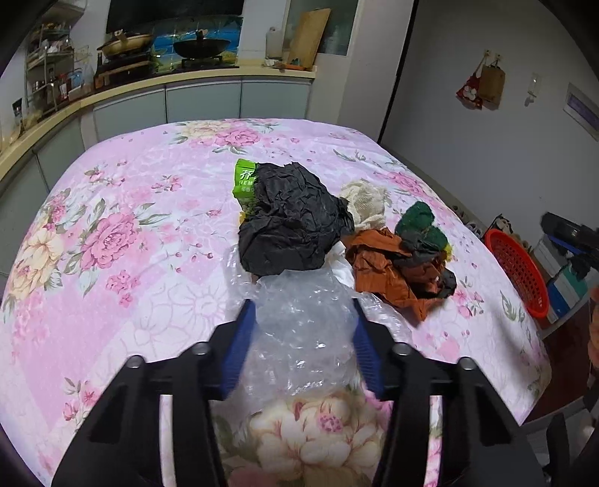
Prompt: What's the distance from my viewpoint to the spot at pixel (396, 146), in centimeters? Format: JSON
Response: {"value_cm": 221.1}

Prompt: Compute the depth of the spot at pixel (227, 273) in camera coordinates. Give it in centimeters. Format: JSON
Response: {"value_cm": 17.6}

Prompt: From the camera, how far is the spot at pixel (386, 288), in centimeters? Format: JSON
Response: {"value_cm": 15.9}

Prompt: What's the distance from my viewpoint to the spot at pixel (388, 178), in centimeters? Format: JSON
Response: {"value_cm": 33.2}

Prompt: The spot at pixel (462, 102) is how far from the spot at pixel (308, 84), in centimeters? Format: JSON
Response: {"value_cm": 148.1}

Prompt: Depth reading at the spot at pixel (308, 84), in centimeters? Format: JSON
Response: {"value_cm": 100.4}

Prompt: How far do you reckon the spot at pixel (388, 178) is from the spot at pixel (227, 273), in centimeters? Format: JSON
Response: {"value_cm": 28.2}

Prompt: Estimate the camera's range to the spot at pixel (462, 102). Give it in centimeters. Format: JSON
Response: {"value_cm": 133.0}

